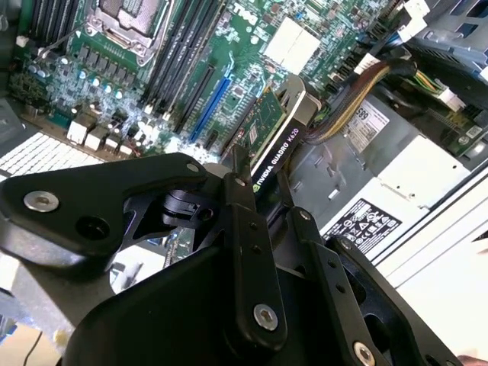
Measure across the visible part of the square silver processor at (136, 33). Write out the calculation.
Real span ≈ 8.1 cm
Edges: (87, 33), (165, 33)
Span in the image = 165 − 87 = 78 px
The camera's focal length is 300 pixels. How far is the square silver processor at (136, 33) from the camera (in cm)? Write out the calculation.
Depth = focal length × real span ÷ span in the image = 300 × 8.1 ÷ 78 = 31.2 cm
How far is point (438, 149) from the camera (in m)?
0.228
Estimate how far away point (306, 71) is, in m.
0.332
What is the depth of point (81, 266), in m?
0.062
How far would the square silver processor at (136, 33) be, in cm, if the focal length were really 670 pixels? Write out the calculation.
Depth = focal length × real span ÷ span in the image = 670 × 8.1 ÷ 78 = 69.6 cm
